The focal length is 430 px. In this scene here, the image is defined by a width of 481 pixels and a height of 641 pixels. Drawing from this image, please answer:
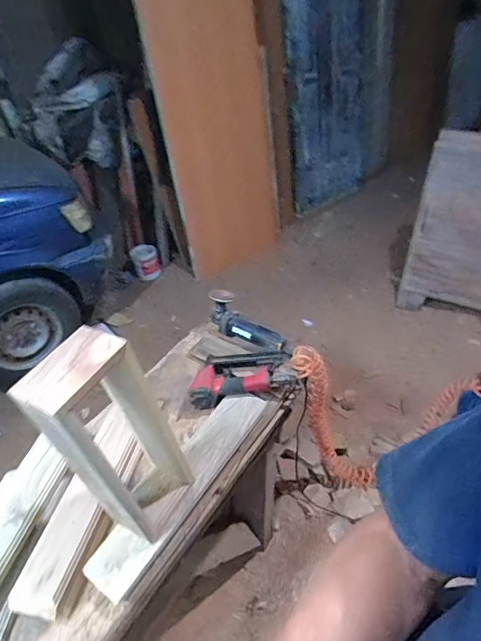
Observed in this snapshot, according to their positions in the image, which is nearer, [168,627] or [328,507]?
[168,627]

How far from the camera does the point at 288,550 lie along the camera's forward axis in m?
1.396

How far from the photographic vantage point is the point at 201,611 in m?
1.265

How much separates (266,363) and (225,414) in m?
0.176

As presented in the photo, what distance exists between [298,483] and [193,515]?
765 mm

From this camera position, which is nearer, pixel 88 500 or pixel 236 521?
pixel 88 500

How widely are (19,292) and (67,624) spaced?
5.878 ft

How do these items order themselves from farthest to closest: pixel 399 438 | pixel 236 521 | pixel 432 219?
1. pixel 432 219
2. pixel 399 438
3. pixel 236 521

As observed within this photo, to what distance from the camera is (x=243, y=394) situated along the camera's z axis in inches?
42.10

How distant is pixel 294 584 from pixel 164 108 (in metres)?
2.522

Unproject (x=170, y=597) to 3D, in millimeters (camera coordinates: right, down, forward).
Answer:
(-203, 801, 1250)

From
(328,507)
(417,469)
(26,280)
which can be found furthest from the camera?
(26,280)

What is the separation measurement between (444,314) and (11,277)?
2346mm

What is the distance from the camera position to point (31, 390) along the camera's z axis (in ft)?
1.982

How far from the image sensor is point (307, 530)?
1443 mm

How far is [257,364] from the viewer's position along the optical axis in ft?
3.760

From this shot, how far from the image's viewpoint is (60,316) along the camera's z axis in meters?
2.378

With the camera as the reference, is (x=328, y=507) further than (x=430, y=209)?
No

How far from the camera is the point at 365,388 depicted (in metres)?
2.065

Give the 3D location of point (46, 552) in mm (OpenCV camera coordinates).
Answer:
(-378, 453, 845)

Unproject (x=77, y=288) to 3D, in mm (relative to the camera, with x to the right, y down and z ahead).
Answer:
(-910, -178, 2420)

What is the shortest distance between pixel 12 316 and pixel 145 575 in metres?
1.807

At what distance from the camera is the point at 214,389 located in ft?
3.515
